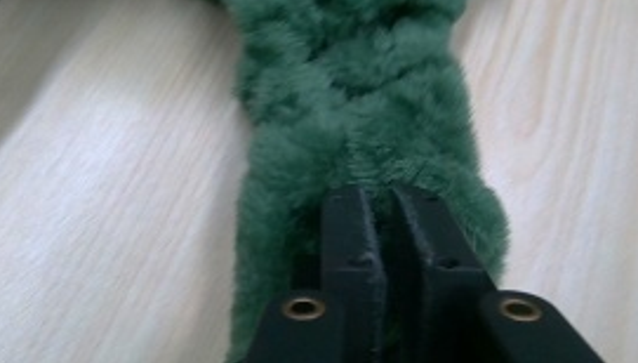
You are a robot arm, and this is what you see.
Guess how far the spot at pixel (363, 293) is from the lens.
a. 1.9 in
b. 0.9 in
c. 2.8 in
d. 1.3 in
c.
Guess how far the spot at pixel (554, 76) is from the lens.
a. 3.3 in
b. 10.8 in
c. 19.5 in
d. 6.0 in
d.
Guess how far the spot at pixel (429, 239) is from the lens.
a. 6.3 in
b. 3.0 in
b.
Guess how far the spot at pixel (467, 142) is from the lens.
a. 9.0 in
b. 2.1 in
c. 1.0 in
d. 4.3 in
d.
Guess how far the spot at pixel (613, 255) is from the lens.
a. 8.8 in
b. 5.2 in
b.
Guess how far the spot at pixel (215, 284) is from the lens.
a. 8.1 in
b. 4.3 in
b.
